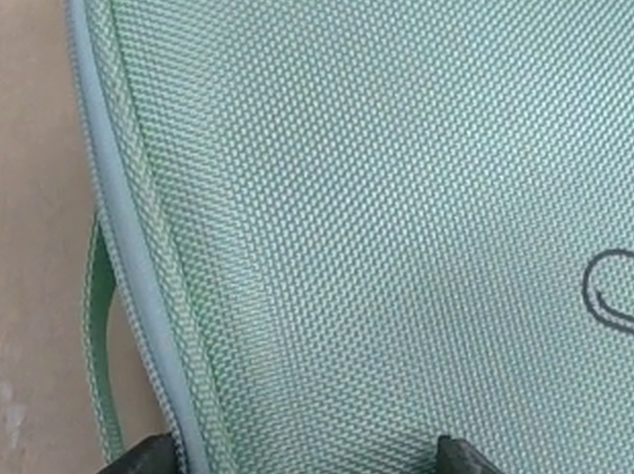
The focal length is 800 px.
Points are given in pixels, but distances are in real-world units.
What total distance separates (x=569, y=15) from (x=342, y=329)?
0.09 meters

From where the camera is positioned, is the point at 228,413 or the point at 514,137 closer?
the point at 228,413

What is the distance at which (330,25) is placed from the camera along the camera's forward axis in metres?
0.17

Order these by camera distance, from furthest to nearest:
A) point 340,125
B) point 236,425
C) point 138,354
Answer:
point 138,354, point 340,125, point 236,425

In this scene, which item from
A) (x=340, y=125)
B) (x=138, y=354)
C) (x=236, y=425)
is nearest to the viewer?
(x=236, y=425)

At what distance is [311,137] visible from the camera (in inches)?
6.31

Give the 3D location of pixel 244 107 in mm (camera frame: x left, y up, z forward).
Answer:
(14, 25, 160)

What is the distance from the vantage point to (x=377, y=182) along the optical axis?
0.16m

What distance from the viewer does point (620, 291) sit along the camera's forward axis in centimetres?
15.9

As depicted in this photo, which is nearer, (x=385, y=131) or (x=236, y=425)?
(x=236, y=425)

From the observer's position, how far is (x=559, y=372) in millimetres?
152

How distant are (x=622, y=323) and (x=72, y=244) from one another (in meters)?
0.16

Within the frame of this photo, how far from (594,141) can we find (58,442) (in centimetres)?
16.1

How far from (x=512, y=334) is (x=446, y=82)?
54mm

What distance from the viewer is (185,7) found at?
0.17 meters

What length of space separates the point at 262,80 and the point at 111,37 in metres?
0.03

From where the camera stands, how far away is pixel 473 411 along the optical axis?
0.15 metres

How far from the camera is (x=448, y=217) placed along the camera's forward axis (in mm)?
158

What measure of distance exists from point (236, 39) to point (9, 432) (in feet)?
0.42

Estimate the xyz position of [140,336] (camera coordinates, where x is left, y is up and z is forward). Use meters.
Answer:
(0.032, -0.018, 0.144)

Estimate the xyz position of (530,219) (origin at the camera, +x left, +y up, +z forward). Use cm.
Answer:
(-4.3, 0.3, 16.0)

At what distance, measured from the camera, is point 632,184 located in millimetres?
166

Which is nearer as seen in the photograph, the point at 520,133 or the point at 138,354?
the point at 520,133
